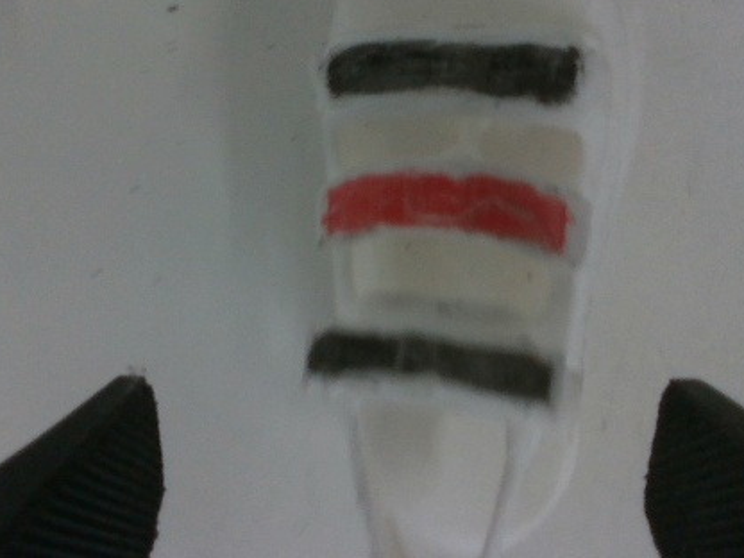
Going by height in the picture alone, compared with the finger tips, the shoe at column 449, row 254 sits higher.
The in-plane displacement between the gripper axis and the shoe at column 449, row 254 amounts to 9 mm to the right and 26 mm up.
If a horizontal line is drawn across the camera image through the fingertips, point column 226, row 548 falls below it.
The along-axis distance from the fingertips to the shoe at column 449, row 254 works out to 15 mm.
